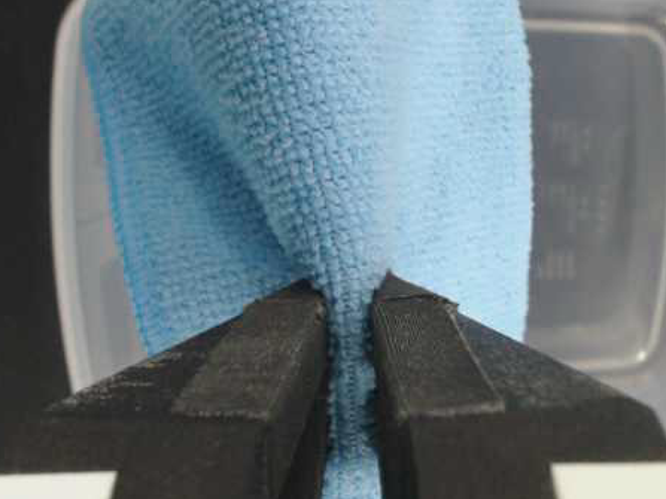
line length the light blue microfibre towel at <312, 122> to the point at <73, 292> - 8.0 inches.
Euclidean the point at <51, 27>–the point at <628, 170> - 8.4 inches.
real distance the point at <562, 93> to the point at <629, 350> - 3.8 inches.
